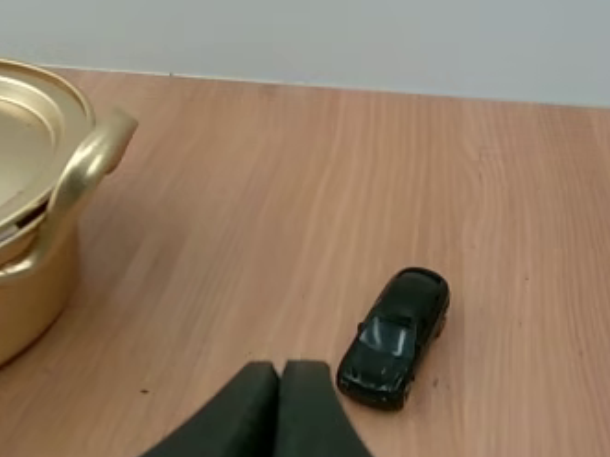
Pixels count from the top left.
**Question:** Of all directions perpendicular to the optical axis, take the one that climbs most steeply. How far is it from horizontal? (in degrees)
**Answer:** about 53°

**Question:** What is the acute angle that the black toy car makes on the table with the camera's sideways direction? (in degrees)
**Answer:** about 61°

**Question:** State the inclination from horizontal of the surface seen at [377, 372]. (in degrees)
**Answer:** about 13°

